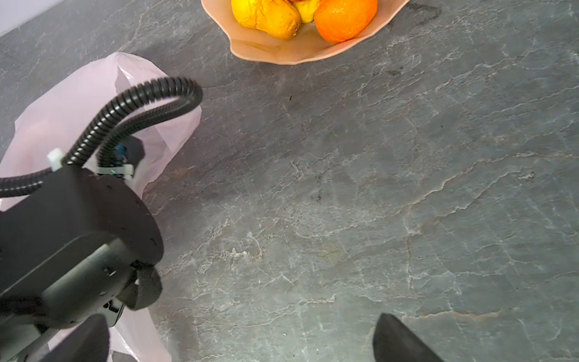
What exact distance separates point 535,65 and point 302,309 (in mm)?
289

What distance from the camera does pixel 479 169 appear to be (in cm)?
29.3

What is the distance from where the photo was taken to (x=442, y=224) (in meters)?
0.291

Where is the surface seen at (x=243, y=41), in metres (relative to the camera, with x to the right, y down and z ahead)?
(-0.054, -0.149, 0.335)

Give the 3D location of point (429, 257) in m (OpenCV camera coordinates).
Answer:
(0.116, 0.060, 0.288)

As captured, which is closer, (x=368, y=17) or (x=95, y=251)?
(x=95, y=251)

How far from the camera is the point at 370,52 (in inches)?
13.46

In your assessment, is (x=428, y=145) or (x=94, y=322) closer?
(x=94, y=322)

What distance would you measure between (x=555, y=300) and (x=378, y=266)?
0.118 meters

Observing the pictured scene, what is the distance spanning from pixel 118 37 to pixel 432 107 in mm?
491

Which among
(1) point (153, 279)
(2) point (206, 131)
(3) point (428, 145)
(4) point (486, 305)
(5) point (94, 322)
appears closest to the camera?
(5) point (94, 322)

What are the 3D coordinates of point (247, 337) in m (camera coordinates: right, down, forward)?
(-0.045, 0.146, 0.312)

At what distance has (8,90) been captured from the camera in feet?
1.787

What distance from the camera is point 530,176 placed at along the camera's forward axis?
0.284 metres

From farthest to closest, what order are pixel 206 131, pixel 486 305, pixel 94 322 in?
pixel 206 131
pixel 486 305
pixel 94 322

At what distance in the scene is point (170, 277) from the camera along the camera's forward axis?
1.143 ft

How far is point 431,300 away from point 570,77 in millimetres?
208

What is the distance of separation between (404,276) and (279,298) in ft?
0.379

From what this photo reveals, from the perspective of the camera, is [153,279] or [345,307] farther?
[345,307]

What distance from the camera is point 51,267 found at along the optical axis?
11.6 centimetres

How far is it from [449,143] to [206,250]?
10.46 inches

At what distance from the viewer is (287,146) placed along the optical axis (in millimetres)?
345

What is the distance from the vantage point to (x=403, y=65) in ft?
1.083
